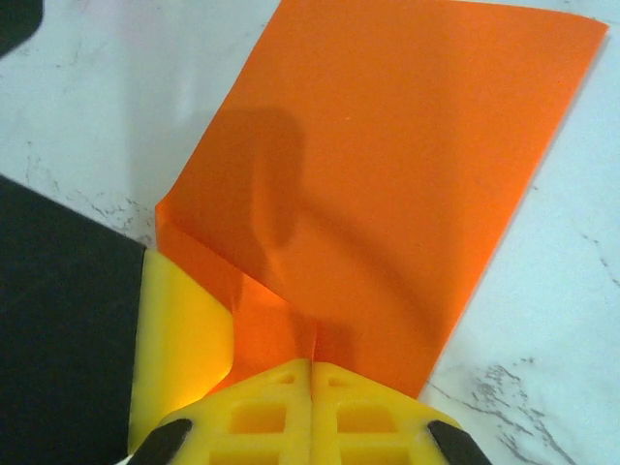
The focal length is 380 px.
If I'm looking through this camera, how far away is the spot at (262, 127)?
Approximately 0.123m.
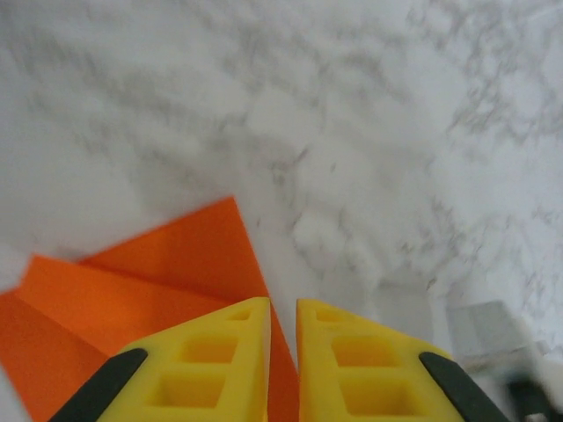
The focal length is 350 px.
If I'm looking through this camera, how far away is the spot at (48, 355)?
Approximately 0.114m.
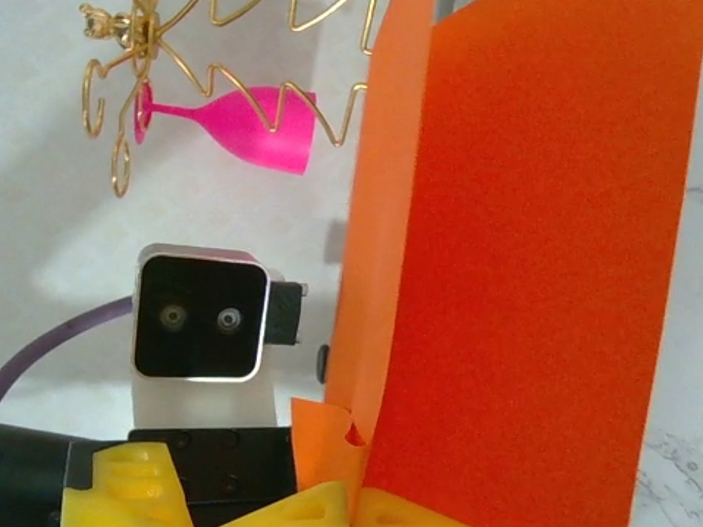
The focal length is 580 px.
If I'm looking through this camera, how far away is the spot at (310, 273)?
Approximately 0.722m.
